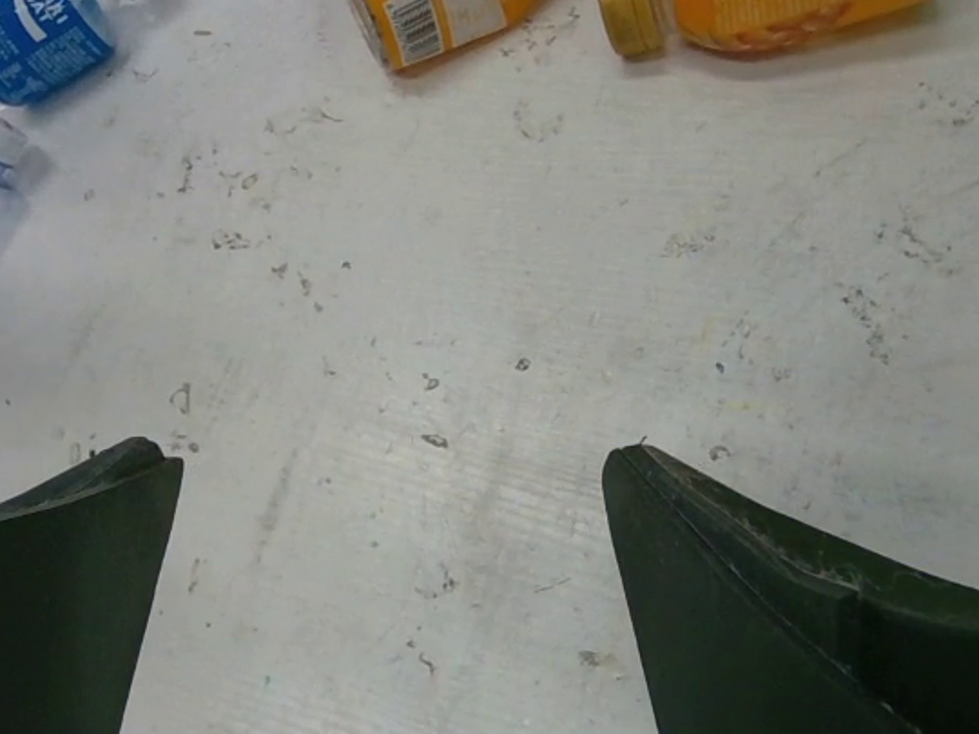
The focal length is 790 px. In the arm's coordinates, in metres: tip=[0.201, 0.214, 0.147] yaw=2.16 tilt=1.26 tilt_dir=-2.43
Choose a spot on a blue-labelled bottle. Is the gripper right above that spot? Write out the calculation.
Blue-labelled bottle: at (11, 37)
Going straight down, the gripper lands at: (537, 554)
Error right in the image ≈ -0.254 m
Error up in the image ≈ 0.272 m
Image right, in the arm's axes = (cos(yaw), sin(yaw)) = (cos(2.16), sin(2.16)) = (-0.556, 0.831)
Image up, in the arm's axes = (-sin(yaw), cos(yaw)) = (-0.831, -0.556)
Move = error right × image right + error up × image up = -0.254 × (-0.556, 0.831) + 0.272 × (-0.831, -0.556) = (-0.085, -0.362) m
New position = tip + move = (0.201, 0.214) + (-0.085, -0.362) = (0.116, -0.148) m
Distance to move = √((-0.085)² + (-0.362)²) = 0.372 m
Lined up (within 0.02 m)? 0.372 ≥ 0.02, so no
